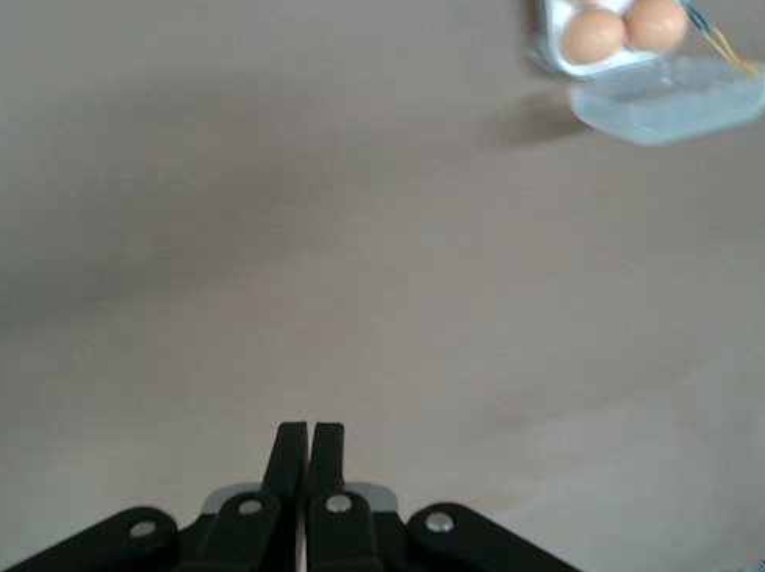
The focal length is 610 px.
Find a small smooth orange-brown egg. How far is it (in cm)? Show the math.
Pixel: (593, 33)
Edge pixels: (573, 17), (610, 55)
Size in the image = sqrt((610 - 573)^2 + (55 - 17)^2) = 53 px
Actual size ≈ 3.7 cm
Depth = focal length * actual size / size in the image = 610 * 3.7 / 53 = 42.6 cm
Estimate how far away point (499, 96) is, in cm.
47.5
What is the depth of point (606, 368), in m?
0.602
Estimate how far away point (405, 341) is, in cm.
55.4
